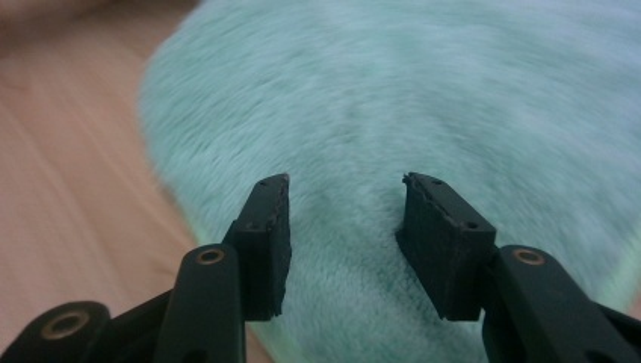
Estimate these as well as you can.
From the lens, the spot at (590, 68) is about 14 cm away.
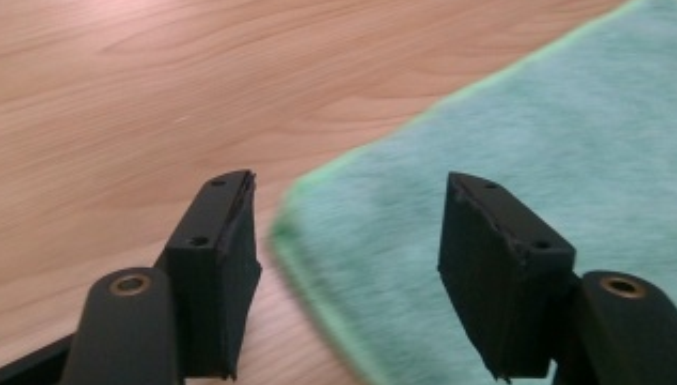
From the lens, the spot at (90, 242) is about 12 cm away.
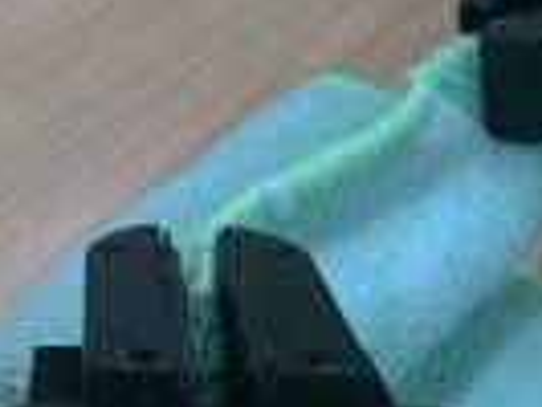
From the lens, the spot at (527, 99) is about 16 cm away.
